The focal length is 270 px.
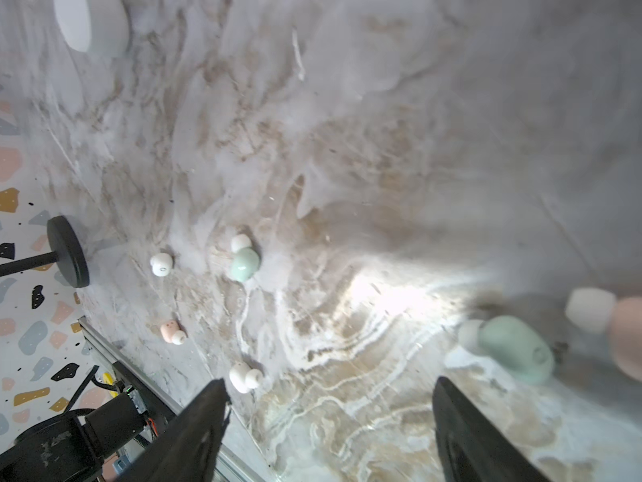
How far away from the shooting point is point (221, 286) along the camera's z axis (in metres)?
0.209

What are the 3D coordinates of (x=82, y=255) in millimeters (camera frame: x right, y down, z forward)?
(-372, 21, 434)

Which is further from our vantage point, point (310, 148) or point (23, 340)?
point (23, 340)

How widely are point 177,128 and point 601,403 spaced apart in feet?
0.812

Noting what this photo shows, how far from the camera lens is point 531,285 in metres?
0.087

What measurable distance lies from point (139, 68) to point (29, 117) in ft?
1.227

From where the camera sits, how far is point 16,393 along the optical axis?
0.554 m

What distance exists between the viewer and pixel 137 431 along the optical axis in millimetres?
401

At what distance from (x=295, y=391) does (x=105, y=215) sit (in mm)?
299

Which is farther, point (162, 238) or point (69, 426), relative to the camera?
point (69, 426)

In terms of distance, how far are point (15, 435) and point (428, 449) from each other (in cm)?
82.8

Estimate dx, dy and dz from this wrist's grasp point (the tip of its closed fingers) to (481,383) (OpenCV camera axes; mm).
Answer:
(62, 4, 11)

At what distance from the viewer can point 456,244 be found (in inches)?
3.87

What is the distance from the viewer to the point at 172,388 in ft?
1.133

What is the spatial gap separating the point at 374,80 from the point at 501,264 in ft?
0.256

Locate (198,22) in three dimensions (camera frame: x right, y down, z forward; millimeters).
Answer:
(-67, -112, 149)

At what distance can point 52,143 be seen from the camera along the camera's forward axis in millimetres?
374

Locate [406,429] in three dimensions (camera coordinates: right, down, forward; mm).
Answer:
(44, 90, 136)

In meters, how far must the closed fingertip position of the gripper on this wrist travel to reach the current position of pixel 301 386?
0.096

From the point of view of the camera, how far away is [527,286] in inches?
3.47

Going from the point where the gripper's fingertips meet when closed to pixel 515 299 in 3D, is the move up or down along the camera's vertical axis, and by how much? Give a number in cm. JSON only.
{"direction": "up", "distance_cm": 3.1}

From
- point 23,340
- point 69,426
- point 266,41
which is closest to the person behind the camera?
point 266,41

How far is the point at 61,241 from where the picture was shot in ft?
1.415

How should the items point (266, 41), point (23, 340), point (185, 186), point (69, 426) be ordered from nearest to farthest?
point (266, 41)
point (185, 186)
point (69, 426)
point (23, 340)

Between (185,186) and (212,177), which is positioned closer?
(212,177)

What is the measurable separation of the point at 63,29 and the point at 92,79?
0.054 meters

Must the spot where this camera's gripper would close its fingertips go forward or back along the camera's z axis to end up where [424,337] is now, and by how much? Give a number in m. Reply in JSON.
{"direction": "forward", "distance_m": 0.022}
